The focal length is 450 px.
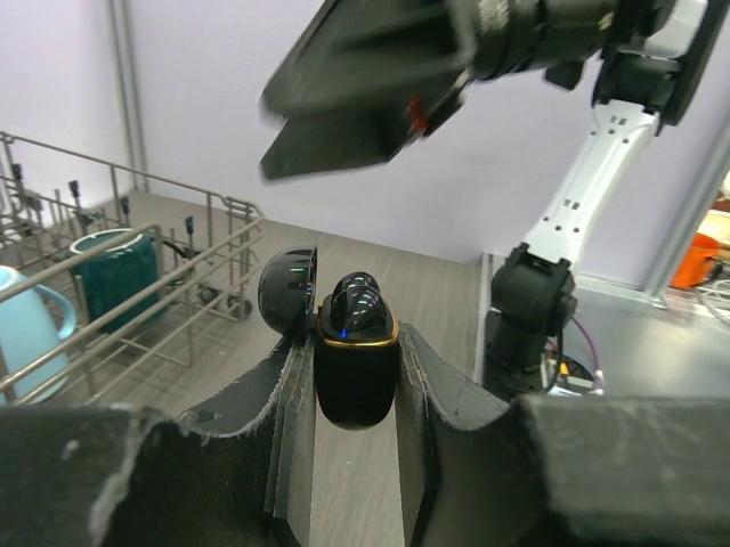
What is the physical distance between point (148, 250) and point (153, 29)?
21.93 inches

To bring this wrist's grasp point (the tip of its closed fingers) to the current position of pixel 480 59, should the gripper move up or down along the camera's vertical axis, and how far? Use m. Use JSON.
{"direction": "up", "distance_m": 0.130}

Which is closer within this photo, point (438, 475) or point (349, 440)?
point (438, 475)

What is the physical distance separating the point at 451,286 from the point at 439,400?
65.3 cm

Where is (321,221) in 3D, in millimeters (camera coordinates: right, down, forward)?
(-87, -104, 864)

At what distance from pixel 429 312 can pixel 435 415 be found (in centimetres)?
58.3

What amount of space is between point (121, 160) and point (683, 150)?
1.006 metres

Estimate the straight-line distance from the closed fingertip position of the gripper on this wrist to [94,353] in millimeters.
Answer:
242

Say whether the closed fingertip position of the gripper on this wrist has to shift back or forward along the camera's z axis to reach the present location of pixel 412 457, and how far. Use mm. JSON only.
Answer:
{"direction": "back", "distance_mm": 57}

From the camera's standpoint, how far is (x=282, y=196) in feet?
2.831

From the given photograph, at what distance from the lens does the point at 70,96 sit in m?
0.751

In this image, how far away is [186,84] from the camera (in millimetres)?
829

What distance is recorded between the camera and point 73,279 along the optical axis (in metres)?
0.446

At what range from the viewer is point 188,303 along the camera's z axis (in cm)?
43.9

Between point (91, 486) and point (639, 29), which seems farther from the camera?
point (639, 29)

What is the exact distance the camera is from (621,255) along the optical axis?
2.542 ft

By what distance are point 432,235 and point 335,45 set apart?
669 millimetres

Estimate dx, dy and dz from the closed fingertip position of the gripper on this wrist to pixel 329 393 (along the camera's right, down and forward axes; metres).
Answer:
(-0.007, 0.014, -0.025)

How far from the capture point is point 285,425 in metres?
0.082

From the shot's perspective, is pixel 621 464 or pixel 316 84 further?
pixel 316 84

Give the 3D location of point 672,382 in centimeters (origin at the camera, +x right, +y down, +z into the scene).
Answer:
(39.8, 13.9, 57.6)

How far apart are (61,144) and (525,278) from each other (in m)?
0.776

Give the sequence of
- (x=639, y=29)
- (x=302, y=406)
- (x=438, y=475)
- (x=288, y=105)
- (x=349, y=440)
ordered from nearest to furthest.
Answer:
(x=438, y=475)
(x=302, y=406)
(x=288, y=105)
(x=639, y=29)
(x=349, y=440)

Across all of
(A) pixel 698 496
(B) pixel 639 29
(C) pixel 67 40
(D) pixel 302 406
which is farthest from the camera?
(C) pixel 67 40

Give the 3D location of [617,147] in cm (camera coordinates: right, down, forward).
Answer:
(26.3, -13.4, 46.3)

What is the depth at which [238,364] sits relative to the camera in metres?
0.507

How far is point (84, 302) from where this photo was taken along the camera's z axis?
1.475ft
